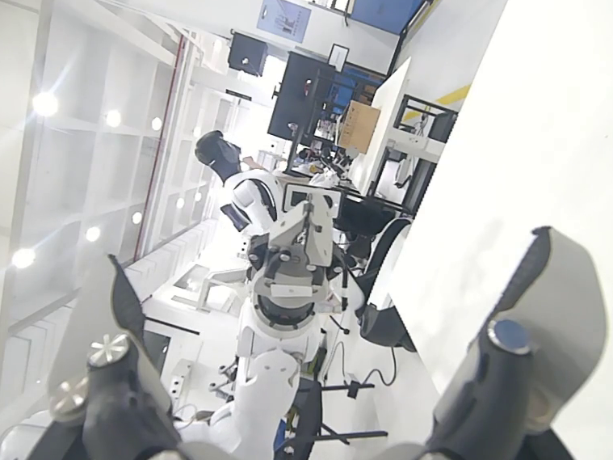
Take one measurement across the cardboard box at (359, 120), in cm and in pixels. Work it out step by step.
Physical span ≈ 21.2 cm
Endpoints: (351, 147), (365, 105)
Span in the image = √((365 − 351)² + (147 − 105)²) = 44 px
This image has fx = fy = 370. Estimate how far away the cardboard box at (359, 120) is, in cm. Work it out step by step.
Depth = focal length × physical span ÷ span in the image = 370 × 21.2 ÷ 44 = 178.3 cm
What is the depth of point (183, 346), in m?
5.432
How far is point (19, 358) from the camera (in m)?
4.569
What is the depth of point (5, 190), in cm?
380.0
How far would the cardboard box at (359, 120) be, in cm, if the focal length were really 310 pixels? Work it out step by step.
Depth = focal length × physical span ÷ span in the image = 310 × 21.2 ÷ 44 = 149.4 cm
